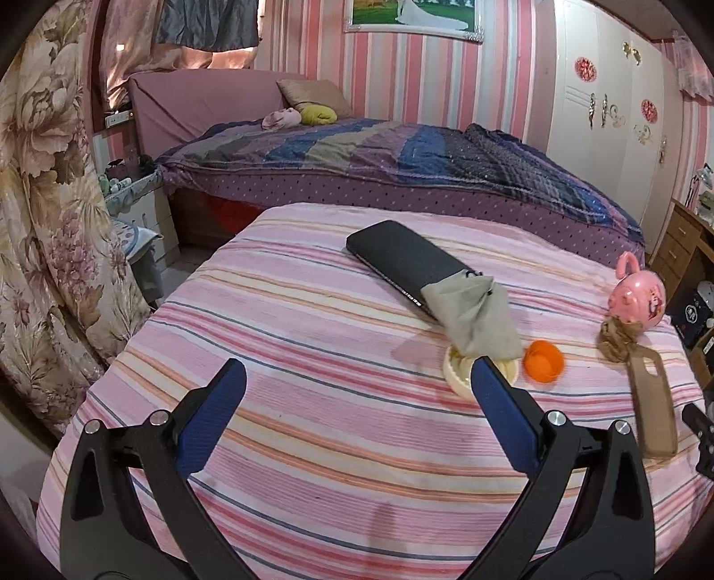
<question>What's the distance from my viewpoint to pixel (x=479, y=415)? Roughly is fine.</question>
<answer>~17 centimeters</answer>
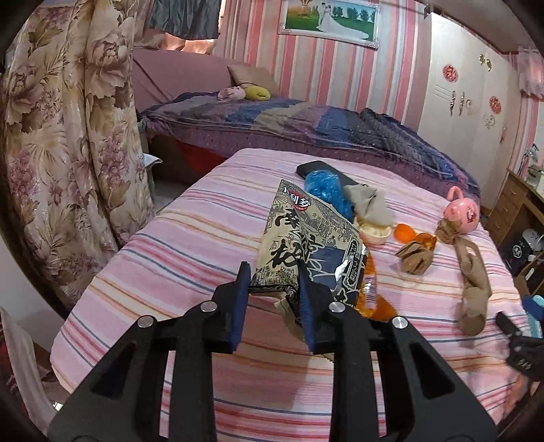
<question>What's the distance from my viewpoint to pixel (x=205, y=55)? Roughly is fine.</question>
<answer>~159 centimeters</answer>
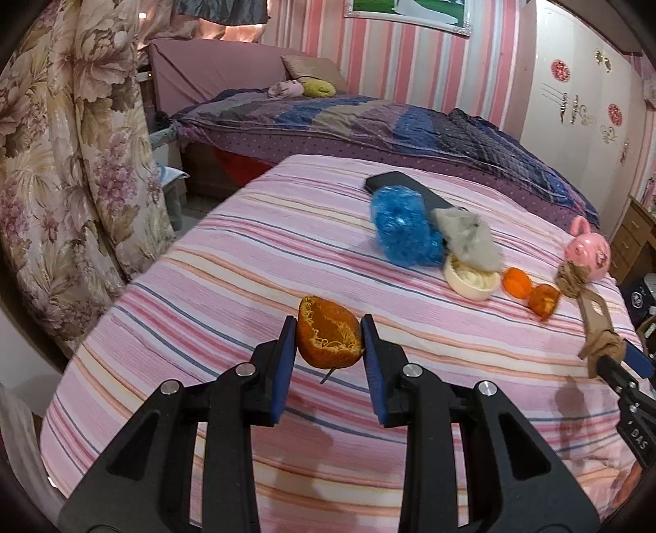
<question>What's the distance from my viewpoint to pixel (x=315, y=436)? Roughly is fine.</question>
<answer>~12 centimeters</answer>
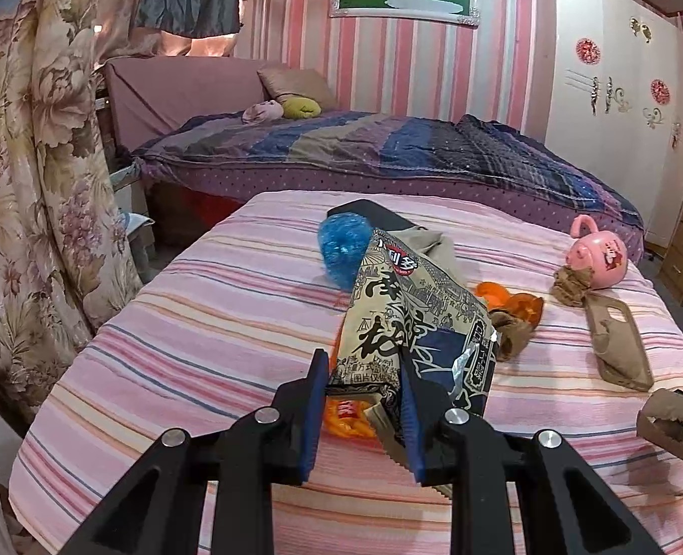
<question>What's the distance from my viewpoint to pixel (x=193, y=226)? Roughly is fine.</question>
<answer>~124 centimeters</answer>
